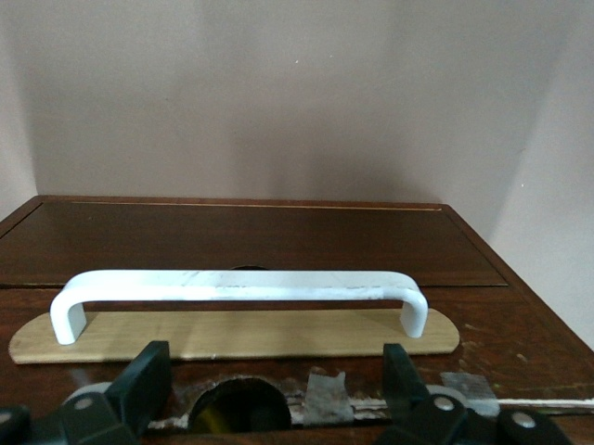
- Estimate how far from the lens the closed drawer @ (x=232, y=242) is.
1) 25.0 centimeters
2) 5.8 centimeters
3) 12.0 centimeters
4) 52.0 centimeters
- 1) 25.0 centimeters
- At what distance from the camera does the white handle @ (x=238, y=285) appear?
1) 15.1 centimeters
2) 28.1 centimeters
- 1) 15.1 centimeters
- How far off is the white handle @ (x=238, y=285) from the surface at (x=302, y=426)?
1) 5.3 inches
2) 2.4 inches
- 2) 2.4 inches
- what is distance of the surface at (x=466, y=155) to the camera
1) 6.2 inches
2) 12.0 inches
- 2) 12.0 inches
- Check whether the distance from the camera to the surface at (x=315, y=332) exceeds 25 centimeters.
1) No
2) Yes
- 1) No
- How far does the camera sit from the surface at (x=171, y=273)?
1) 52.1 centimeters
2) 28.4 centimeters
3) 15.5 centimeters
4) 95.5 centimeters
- 3) 15.5 centimeters
